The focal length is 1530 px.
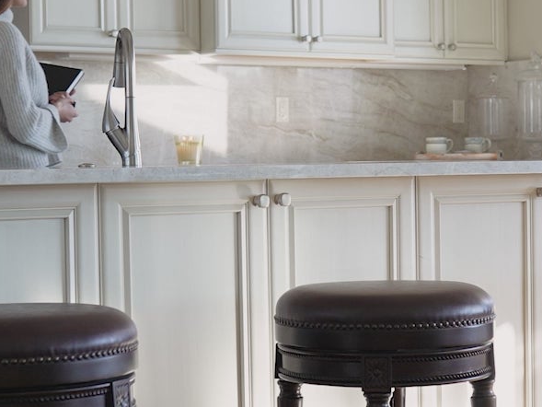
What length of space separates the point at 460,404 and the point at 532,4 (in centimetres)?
341

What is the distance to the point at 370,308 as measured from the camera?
274 centimetres

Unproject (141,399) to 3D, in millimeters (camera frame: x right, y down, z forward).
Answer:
(-264, 400, 3134)

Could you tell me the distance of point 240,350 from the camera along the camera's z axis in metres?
3.27

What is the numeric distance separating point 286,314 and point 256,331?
17.3 inches

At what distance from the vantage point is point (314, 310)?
279 centimetres

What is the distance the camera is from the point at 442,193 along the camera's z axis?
353cm

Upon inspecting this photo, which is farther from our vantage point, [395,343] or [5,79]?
[5,79]

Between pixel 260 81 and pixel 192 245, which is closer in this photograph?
pixel 192 245

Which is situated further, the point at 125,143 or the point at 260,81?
the point at 260,81

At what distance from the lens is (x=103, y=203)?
310 centimetres

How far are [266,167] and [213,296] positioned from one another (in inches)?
11.7

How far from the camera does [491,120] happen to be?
670 cm

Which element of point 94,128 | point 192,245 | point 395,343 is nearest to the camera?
point 395,343

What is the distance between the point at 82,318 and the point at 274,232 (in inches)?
35.9

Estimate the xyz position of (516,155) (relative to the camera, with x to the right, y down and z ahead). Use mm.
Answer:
(1083, -213, 6688)

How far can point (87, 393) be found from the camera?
242cm

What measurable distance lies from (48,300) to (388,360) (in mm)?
723

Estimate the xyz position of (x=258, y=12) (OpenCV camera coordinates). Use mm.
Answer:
(-47, -731, 5886)

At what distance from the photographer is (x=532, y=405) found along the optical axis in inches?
144

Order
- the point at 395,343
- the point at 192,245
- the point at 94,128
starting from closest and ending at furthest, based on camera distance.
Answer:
the point at 395,343, the point at 192,245, the point at 94,128

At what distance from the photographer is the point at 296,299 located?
9.33 feet

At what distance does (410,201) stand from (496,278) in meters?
0.30
